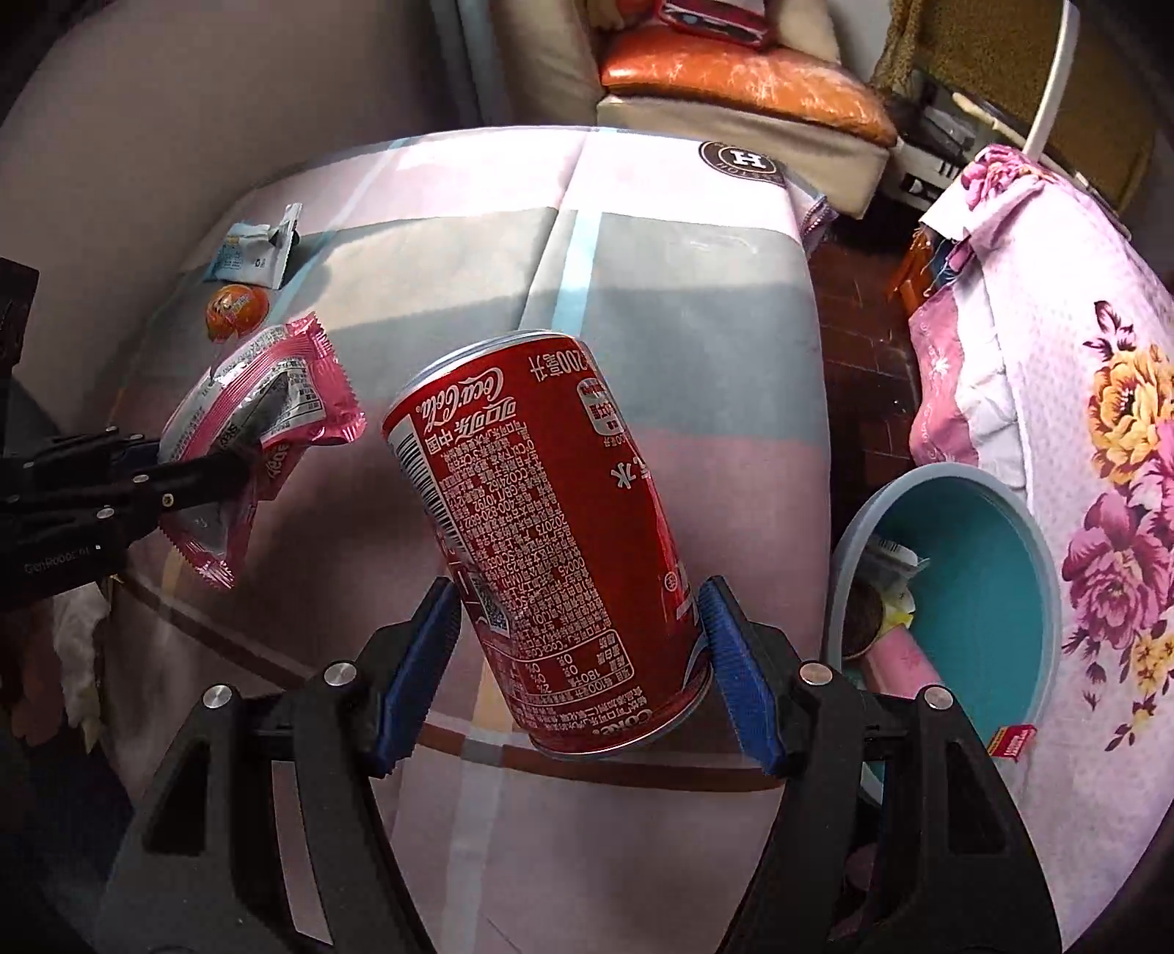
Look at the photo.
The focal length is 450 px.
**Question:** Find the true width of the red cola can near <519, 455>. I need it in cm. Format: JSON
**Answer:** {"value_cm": 4.7}

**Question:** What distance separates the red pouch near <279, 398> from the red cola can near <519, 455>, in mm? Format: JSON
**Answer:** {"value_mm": 117}

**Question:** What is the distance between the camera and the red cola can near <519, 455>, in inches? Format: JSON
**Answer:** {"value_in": 3.3}

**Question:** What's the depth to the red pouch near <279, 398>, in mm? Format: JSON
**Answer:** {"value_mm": 139}

